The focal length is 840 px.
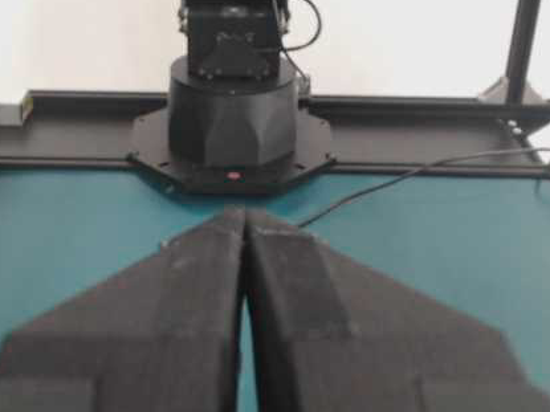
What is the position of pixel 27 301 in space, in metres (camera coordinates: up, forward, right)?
(-0.073, 0.634, -0.189)

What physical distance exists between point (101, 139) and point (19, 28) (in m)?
0.450

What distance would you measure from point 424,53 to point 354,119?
402 millimetres

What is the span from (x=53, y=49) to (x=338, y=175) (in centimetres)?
61.7

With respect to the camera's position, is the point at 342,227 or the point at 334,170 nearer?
the point at 342,227

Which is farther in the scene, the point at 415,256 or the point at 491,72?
the point at 491,72

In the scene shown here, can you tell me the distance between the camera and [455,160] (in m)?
0.866

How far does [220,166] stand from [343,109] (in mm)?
239

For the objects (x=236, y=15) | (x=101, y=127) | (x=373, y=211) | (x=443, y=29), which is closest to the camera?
(x=236, y=15)

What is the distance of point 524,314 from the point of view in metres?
0.655

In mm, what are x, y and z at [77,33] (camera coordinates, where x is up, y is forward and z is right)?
(259, 1242, -296)

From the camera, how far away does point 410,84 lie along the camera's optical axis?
1327mm

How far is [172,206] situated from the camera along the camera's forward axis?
0.771 metres

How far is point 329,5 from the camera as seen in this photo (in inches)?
49.57

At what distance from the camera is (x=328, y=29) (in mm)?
1279

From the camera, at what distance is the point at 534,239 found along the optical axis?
74.9cm

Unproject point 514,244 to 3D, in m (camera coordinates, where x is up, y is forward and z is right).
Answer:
(-0.033, 0.741, 0.204)

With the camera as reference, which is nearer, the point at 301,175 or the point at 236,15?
the point at 236,15

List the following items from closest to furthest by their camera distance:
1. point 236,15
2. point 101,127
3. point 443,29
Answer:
point 236,15
point 101,127
point 443,29

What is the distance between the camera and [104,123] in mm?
918

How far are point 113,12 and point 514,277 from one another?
0.765 meters

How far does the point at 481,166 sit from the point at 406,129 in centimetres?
10.8

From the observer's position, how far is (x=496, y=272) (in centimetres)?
70.2
